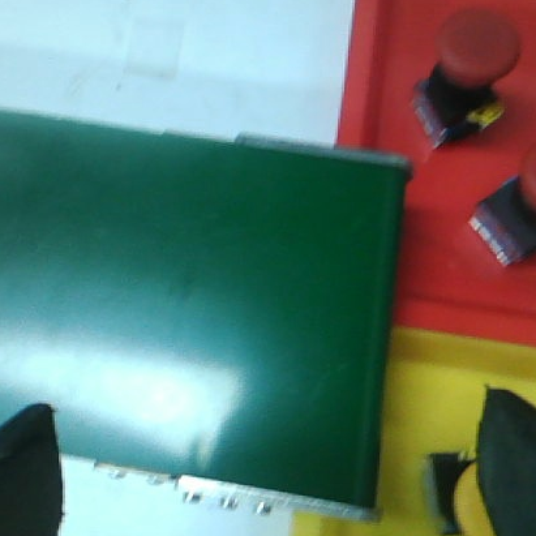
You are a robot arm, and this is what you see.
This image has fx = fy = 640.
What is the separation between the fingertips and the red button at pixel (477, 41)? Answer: 243 millimetres
